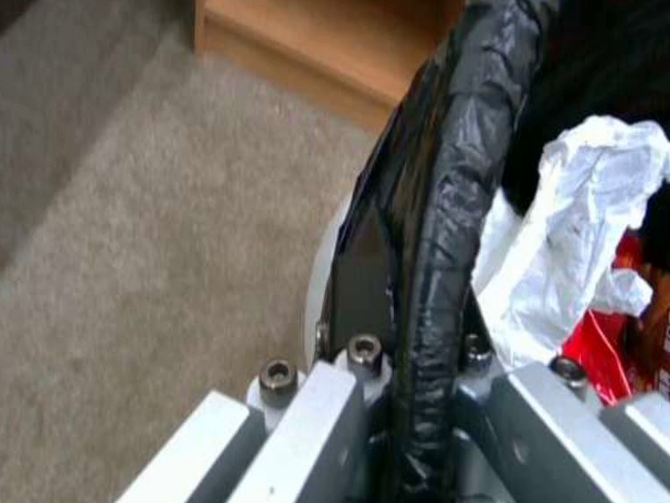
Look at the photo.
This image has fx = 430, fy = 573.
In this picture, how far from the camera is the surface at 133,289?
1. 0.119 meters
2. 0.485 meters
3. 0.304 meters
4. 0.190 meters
2. 0.485 meters
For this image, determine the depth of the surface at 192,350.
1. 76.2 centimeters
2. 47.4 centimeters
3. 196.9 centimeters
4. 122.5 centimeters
2. 47.4 centimeters
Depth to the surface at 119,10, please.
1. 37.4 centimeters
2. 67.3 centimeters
2. 67.3 centimeters
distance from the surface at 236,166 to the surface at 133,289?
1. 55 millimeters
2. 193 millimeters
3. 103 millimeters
2. 193 millimeters
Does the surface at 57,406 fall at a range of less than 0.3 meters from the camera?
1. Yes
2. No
2. No
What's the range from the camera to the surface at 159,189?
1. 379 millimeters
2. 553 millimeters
2. 553 millimeters
